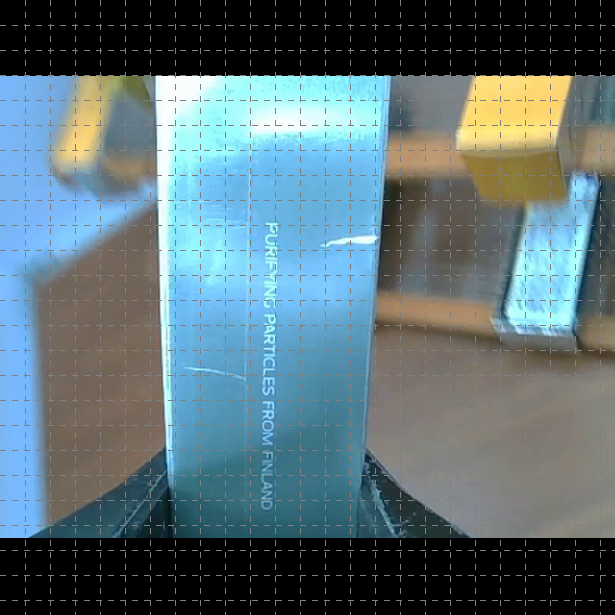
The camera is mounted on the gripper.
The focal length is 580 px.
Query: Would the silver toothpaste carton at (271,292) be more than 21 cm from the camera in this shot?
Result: No.
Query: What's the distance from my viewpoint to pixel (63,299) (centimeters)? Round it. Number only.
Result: 70
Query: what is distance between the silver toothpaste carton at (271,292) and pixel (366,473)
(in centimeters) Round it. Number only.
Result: 4
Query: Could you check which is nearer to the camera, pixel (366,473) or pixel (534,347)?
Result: pixel (366,473)
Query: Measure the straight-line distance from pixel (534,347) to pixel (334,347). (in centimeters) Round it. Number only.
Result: 31
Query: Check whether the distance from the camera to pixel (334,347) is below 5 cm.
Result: No.
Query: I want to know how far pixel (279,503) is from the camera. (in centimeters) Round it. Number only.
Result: 11
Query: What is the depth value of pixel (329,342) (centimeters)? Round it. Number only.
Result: 10
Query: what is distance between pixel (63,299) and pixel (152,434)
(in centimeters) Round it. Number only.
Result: 25
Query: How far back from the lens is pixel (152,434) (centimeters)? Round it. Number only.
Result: 55
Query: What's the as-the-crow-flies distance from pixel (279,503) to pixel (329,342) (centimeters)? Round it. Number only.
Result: 3
